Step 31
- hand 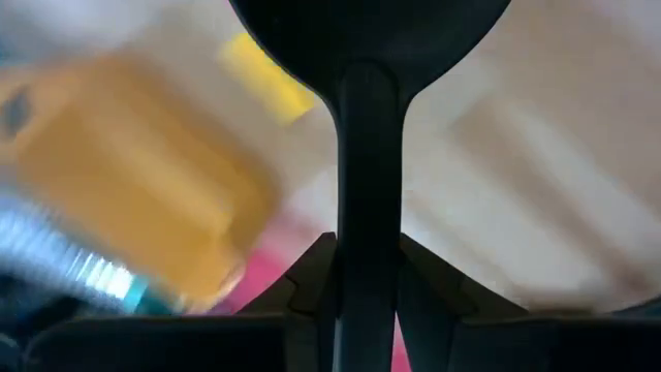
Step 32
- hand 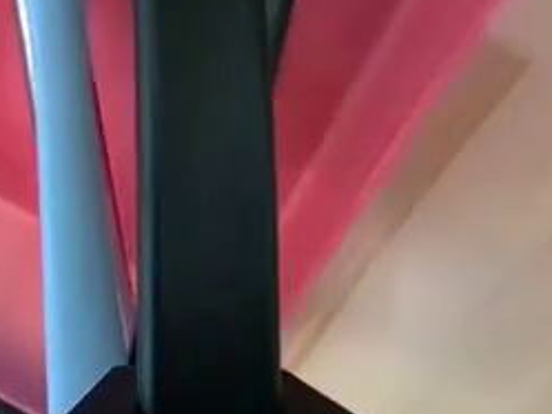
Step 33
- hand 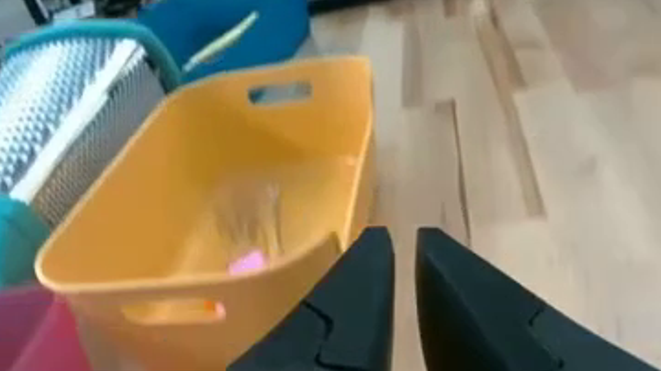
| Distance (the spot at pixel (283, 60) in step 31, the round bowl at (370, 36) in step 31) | 2.3cm. |
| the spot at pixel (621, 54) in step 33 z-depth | 49.8cm. |
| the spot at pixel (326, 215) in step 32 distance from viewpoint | 21.5cm. |
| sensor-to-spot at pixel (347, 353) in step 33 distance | 6.3cm. |
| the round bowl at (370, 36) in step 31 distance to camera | 8.4cm. |
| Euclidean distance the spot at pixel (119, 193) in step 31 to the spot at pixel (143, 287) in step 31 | 9.6cm. |
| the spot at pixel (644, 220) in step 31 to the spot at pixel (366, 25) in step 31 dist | 19.2cm. |
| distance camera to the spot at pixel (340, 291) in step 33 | 8.0cm. |
